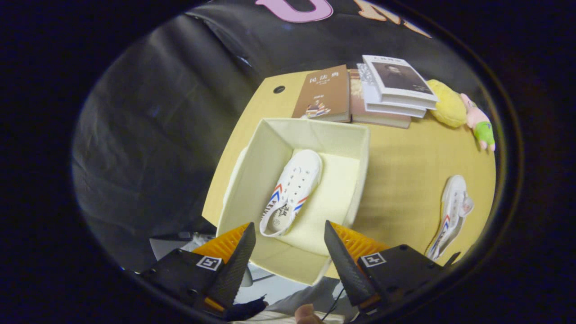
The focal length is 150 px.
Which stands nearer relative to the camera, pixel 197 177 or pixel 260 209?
pixel 260 209

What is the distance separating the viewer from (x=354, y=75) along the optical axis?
1.248ft

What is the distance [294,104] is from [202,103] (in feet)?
1.607

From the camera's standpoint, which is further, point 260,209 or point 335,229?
point 260,209

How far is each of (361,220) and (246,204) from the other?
0.778ft

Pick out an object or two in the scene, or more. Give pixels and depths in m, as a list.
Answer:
- open storage box (263, 148): 0.290 m
- desk (404, 171): 0.264 m

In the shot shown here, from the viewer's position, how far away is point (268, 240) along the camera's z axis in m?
0.294

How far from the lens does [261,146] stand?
0.283m

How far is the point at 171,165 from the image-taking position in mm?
568

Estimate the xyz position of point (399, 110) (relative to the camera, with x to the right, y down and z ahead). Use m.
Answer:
(0.264, -0.163, 0.263)

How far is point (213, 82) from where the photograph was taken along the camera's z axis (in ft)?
1.868

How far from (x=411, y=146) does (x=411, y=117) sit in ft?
0.392

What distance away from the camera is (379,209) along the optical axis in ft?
0.847

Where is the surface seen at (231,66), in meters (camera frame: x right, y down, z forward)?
(-0.336, -0.651, 0.581)

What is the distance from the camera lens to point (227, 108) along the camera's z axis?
2.317 ft

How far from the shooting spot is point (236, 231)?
0.119m

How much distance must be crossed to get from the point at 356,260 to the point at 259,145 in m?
0.260

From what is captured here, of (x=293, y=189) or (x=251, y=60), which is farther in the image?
(x=251, y=60)
